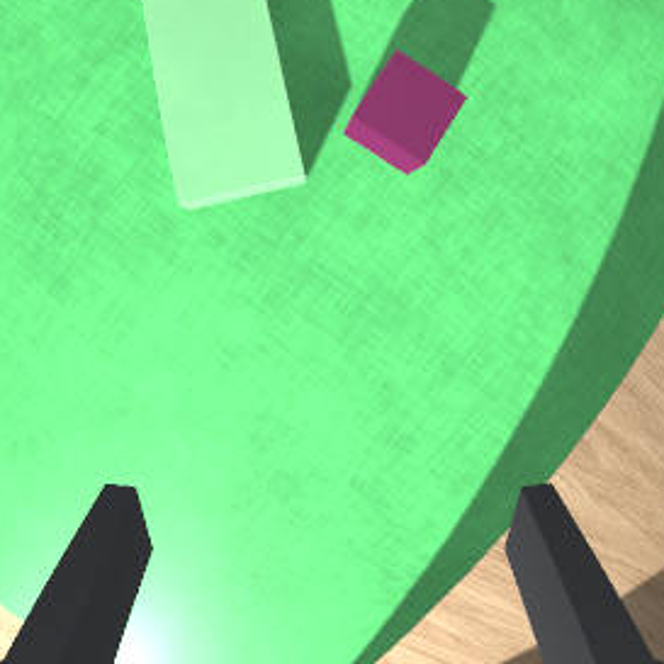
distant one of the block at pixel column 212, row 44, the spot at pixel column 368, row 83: the spot at pixel column 368, row 83
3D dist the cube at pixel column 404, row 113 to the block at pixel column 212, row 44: 3.2 inches
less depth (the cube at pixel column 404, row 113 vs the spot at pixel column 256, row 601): the cube at pixel column 404, row 113
